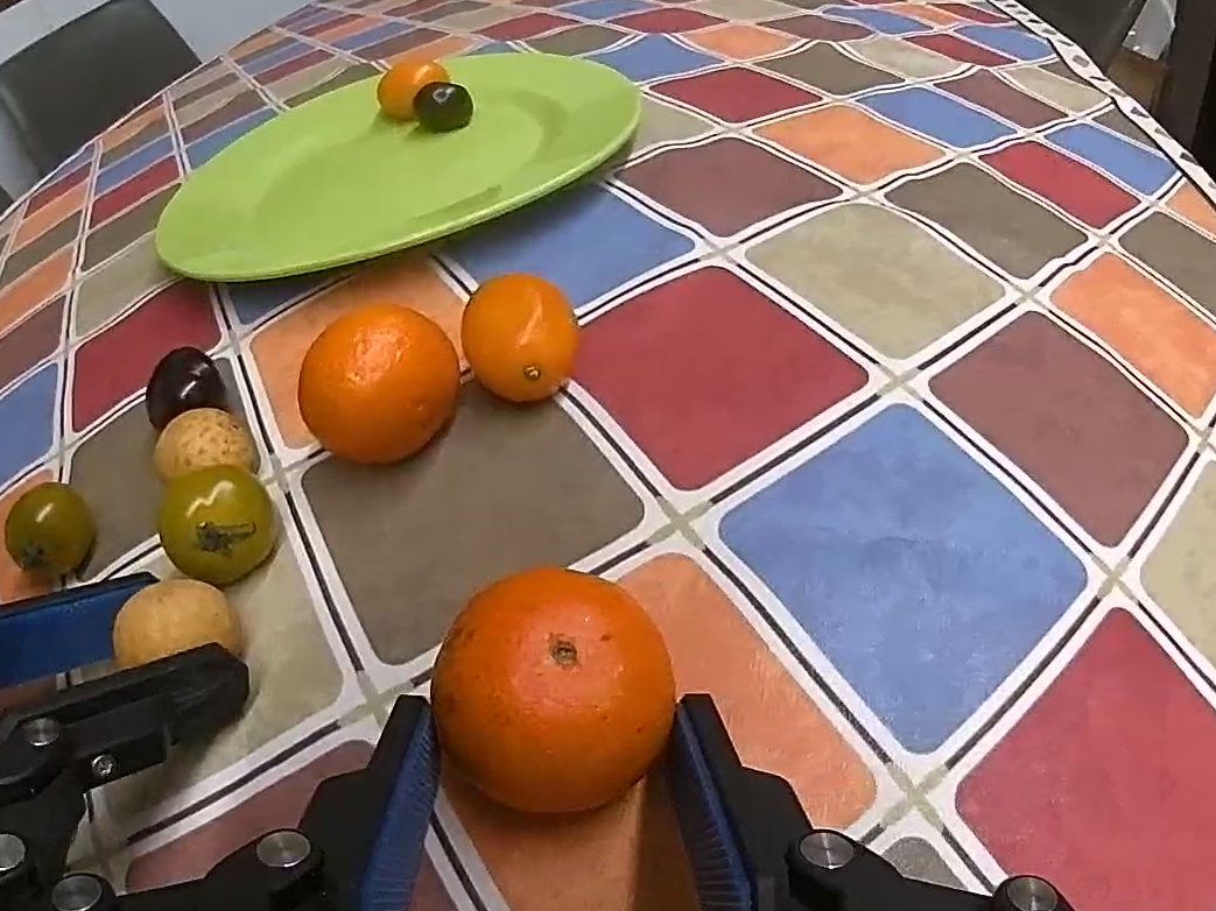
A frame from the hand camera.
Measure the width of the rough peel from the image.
38 millimetres.
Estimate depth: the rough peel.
103 millimetres.
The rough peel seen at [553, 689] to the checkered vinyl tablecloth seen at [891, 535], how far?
88 millimetres.
